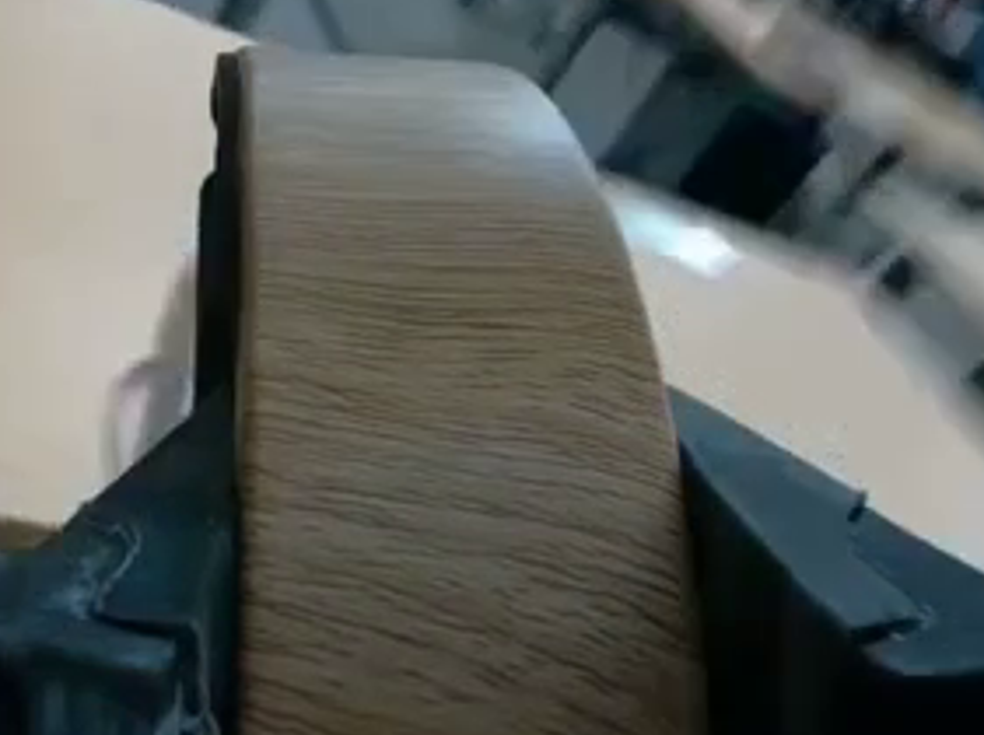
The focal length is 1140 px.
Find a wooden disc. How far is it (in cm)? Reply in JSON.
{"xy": [470, 649], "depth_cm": 7.8}
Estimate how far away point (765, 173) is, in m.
3.325
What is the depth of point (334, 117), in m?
0.111
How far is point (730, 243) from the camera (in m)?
1.581
